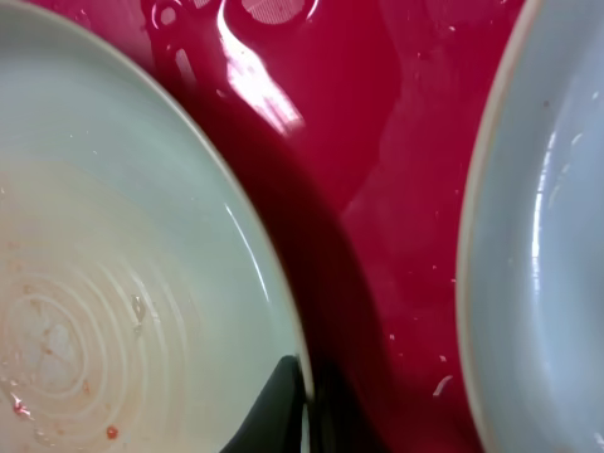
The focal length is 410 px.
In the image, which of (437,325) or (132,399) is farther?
(132,399)

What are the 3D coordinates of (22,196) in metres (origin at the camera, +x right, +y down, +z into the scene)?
(-0.080, -0.008, 0.117)

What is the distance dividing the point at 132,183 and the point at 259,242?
0.037 m

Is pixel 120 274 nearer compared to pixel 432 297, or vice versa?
pixel 432 297

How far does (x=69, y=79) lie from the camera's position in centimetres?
10.2

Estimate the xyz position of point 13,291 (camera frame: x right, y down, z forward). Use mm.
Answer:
(-89, 20, 126)

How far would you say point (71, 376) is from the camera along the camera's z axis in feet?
0.403

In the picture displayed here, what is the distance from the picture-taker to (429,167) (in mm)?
84

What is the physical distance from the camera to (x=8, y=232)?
122 mm

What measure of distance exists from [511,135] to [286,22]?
5.3 cm

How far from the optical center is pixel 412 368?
0.091 meters

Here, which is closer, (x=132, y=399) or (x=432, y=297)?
(x=432, y=297)

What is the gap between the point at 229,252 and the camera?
3.91 inches

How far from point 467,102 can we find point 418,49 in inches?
0.57

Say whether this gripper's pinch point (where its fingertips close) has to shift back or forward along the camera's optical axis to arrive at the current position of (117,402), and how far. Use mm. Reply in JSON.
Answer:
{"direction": "forward", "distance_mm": 23}

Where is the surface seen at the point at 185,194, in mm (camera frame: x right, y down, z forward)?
(-28, -8, 100)

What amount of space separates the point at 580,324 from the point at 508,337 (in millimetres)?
12

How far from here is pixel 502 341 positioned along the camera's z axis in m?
0.078

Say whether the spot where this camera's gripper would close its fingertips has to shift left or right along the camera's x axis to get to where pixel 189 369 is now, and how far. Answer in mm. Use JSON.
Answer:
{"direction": "left", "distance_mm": 31}

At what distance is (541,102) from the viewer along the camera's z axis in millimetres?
69

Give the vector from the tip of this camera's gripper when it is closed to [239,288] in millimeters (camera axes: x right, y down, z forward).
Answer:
(-16, -19, 5)

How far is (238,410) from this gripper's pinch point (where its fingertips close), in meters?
0.024

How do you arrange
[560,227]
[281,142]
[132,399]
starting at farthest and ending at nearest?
1. [132,399]
2. [281,142]
3. [560,227]

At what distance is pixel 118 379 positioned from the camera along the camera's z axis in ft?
0.381

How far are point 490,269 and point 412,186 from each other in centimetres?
2.3

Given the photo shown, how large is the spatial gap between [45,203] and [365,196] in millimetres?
89

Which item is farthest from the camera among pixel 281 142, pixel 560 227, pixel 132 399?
pixel 132 399
